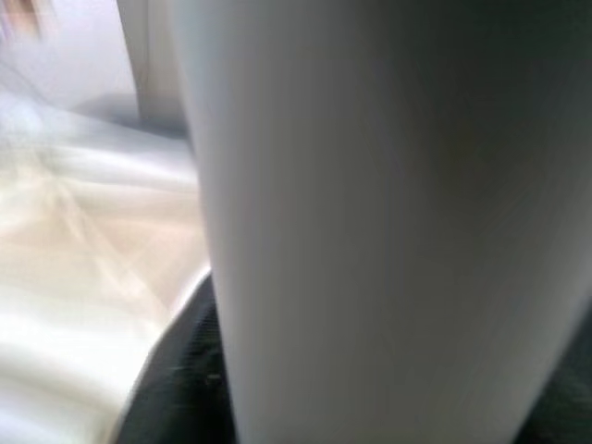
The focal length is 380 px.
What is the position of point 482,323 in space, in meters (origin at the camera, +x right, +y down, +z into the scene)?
(0.027, 0.016, 0.054)

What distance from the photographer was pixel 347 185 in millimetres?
47

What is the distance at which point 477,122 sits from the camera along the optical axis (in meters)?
0.043

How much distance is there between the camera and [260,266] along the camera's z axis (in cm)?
5.5

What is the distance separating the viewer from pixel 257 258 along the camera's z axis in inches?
2.17

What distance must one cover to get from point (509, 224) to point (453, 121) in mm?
16

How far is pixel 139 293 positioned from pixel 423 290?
0.679 feet

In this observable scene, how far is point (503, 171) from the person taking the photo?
0.148 feet

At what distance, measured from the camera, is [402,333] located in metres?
0.054

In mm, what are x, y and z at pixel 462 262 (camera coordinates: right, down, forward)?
(22, 6, 49)

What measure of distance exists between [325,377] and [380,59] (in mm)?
47

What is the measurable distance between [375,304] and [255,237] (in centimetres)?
1.9

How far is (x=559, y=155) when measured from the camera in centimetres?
4.6

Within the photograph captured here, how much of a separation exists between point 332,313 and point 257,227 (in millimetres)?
17

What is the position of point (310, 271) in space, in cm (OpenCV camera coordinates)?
(0.2, 0.8, 5.2)

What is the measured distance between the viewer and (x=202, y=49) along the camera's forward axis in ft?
0.162

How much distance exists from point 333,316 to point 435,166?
0.025m

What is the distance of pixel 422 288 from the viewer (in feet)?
0.166
